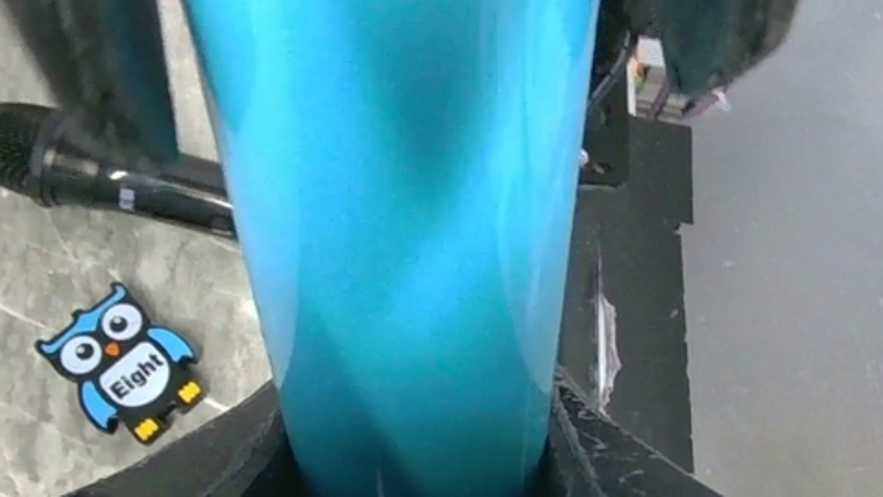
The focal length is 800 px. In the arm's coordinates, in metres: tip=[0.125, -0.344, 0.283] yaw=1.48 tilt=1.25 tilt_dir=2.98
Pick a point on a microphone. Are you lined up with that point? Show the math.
Microphone: pixel (43, 157)
Where the gripper would land, going straight down: (436, 362)
Gap right in the picture ≈ -0.152 m
Gap up in the picture ≈ 0.139 m
Picture right, in the arm's axes = (cos(yaw), sin(yaw)) = (cos(1.48), sin(1.48)) = (0.091, 0.996)
Picture up, in the arm's axes = (-sin(yaw), cos(yaw)) = (-0.996, 0.091)
Move = gap right · picture right + gap up · picture up = -0.152 · (0.091, 0.996) + 0.139 · (-0.996, 0.091) = (-0.152, -0.139) m
New position = tip + move = (0.125, -0.344) + (-0.152, -0.139) = (-0.027, -0.483) m
Length of the move = √((-0.152)² + (-0.139)²) = 0.206 m
Lined up (within 0.02 m)? 0.206 ≥ 0.02, so no
